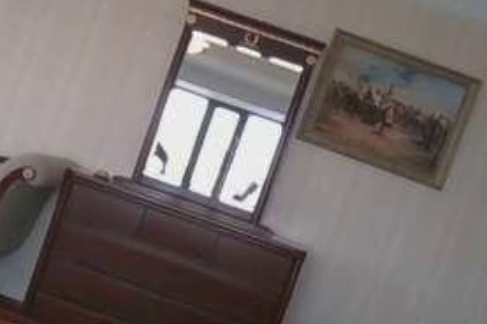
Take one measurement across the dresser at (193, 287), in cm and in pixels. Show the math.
Physical size ≈ 112.8 cm
Endpoints: (46, 240), (282, 316)
Size in the image = sqrt((282 - 46)^2 + (316 - 240)^2) = 248 px
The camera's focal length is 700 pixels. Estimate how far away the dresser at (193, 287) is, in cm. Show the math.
Distance from the camera = focal length * physical size / size in the image = 700 * 112.8 / 248 = 318.4 cm
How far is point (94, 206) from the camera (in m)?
3.16
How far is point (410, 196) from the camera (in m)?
3.59
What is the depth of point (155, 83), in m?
3.61
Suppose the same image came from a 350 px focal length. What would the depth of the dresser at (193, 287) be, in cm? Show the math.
Distance from the camera = focal length * physical size / size in the image = 350 * 112.8 / 248 = 159.2 cm
